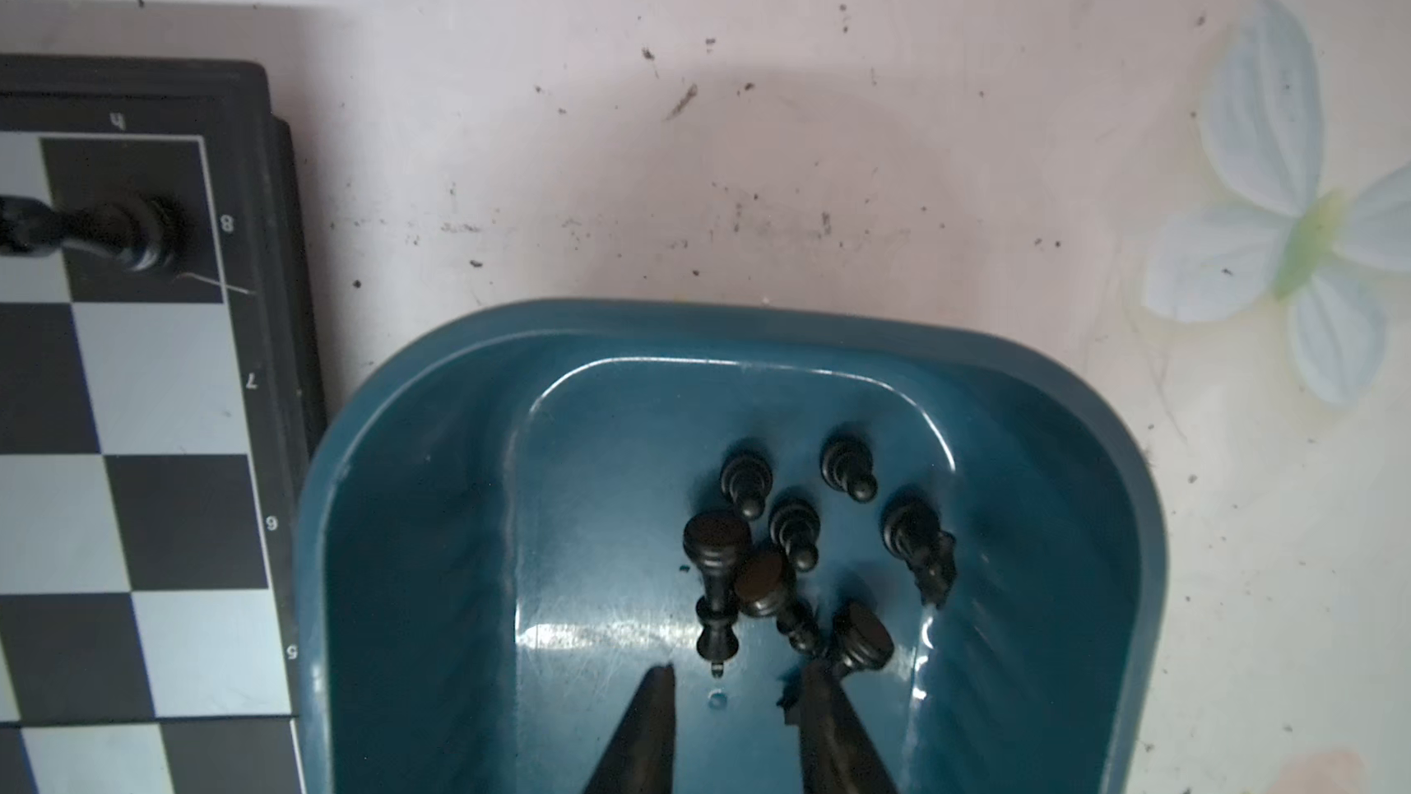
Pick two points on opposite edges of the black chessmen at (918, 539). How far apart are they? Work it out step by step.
Real span ≈ 2.8 cm
Opposite edges: (894, 504), (951, 589)
Span in the image = √((951 - 894)² + (589 - 504)²) = 102 px
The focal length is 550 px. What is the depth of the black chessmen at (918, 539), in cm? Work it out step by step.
Depth = focal length × real span / span in the image = 550 × 2.8 / 102 = 15.1 cm
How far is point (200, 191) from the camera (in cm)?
12.9
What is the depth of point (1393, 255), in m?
0.167
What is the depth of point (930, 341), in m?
0.096
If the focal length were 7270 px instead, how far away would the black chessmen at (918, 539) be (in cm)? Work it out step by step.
Depth = focal length × real span / span in the image = 7270 × 2.8 / 102 = 199.6 cm
